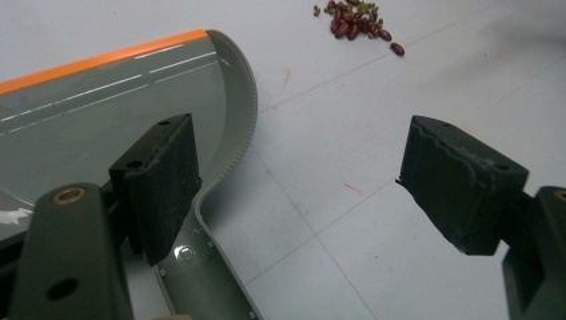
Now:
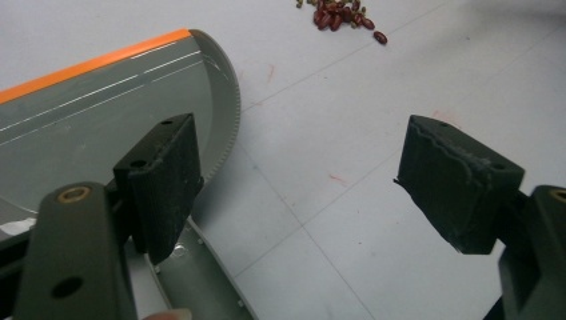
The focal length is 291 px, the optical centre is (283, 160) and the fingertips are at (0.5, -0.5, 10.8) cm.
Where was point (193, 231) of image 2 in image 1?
[203, 232]
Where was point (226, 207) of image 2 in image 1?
[236, 212]
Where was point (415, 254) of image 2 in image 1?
[433, 270]
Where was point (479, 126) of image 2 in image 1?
[499, 141]
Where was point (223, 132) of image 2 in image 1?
[236, 134]
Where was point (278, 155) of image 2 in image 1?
[292, 160]
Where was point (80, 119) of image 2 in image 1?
[82, 115]
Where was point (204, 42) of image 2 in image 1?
[221, 42]
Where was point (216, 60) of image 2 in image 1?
[232, 62]
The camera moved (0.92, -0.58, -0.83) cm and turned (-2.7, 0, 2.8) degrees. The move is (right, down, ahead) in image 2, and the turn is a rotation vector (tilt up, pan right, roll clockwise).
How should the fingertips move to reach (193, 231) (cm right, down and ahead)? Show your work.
In image 1: (203, 232)
Lens distortion: small
With the camera's turn undone = (203, 232) rotated by (2.7, 0, -2.8) degrees = (207, 221)
Parallax in x = 207 - 193 = 14 px
Pixels from centre = 207 - 283 = -76 px
Depth = (focal length · move right - pixels from centre · move ahead) / parallax = (291 · 0.92 - (-76) · (-0.83)) / 14 = (267.72 - 63.08) / 14 = 204.64 / 14 = 14.6 cm
Right of the camera = (x - centre x) · depth / focal length = (193 - 283) · 14.6 / 291 = -4.5 cm
Down from the camera = (y - centre y) · depth / focal length = (231 - 160) · 14.6 / 291 = 3.6 cm
From the fingertips = (right, down, depth) - fingertips = (-4.5, 3.6, 14.6) - (0.5, -0.5, 10.8) = (-5.0, 4.1, 3.8) cm
Would closing now pinch that exact spot? no
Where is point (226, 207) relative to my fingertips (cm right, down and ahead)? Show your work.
In image 1: (236, 212)
Lens distortion: small
With the camera's turn undone = (236, 212) rotated by (2.7, 0, -2.8) degrees = (239, 200)
Parallax in x = 239 - 226 = 13 px
Pixels from centre = 239 - 283 = -44 px
Depth = (focal length · move right - pixels from centre · move ahead) / parallax = (291 · 0.92 - (-44) · (-0.83)) / 13 = (267.72 - 36.52) / 13 = 231.2 / 13 = 17.8 cm
Right of the camera = (x - centre x) · depth / focal length = (226 - 283) · 17.8 / 291 = -3.5 cm
Down from the camera = (y - centre y) · depth / focal length = (207 - 160) · 17.8 / 291 = 2.9 cm
From the fingertips = (right, down, depth) - fingertips = (-3.5, 2.9, 17.8) - (0.5, -0.5, 10.8) = (-4.0, 3.4, 7.0) cm
Would closing now pinch that exact spot? no
